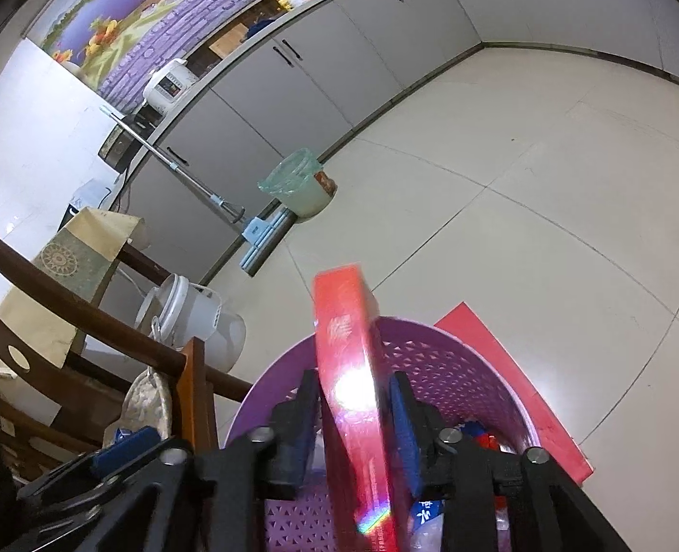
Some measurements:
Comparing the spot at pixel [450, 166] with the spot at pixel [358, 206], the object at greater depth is the spot at pixel [358, 206].
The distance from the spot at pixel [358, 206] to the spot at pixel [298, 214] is 30.5 centimeters.
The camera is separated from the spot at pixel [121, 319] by 145.3 centimeters.
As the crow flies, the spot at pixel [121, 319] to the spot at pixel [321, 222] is 138.5 centimeters.
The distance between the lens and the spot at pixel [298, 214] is 125.2 centimeters.
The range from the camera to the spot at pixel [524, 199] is 64.3 centimeters.
